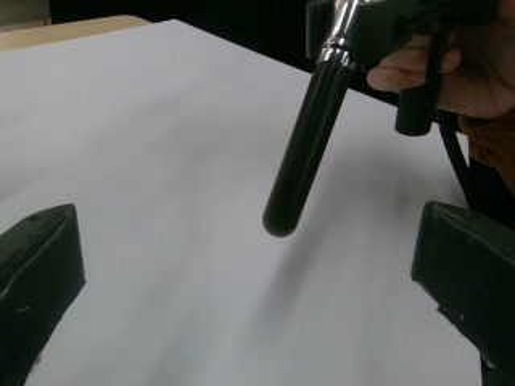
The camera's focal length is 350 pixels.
Query: How wide does the hand have to open to take the black handle at pixel <332, 76>?
Result: 16 mm
Query: How long do you think the black handle at pixel <332, 76> is?
Result: 79 mm
Query: What is the distance between the camera and the black handle at pixel <332, 76>?
Result: 146 mm
